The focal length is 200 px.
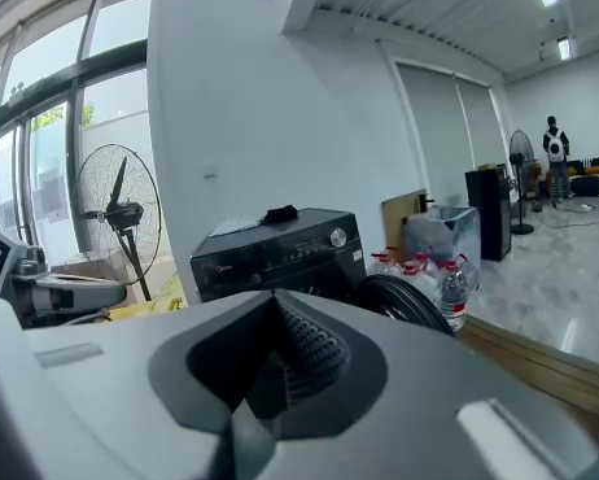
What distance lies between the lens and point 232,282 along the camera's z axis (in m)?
0.613

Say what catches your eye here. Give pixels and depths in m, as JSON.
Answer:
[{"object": "machine", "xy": [278, 249], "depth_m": 0.645}]

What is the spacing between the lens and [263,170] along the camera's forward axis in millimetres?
1338

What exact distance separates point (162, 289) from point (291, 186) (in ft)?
4.305

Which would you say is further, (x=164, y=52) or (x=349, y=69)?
(x=349, y=69)

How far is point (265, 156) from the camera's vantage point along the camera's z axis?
131.9 cm

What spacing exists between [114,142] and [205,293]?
5.806 feet

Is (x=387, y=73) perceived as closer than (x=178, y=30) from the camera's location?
No

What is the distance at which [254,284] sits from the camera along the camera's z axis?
0.636m

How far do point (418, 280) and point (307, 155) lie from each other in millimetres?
1139

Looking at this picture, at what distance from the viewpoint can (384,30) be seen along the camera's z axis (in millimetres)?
1345

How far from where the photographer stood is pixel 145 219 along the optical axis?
0.943m

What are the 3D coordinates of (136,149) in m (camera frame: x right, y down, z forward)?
(-1.414, -0.725, 1.239)

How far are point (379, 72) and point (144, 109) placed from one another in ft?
7.723

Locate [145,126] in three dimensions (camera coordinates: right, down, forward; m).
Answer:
(-1.354, -0.946, 1.221)

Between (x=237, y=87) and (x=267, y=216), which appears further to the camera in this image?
(x=237, y=87)

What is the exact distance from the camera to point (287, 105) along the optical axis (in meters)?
1.287

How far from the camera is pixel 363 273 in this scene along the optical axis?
78.8 cm
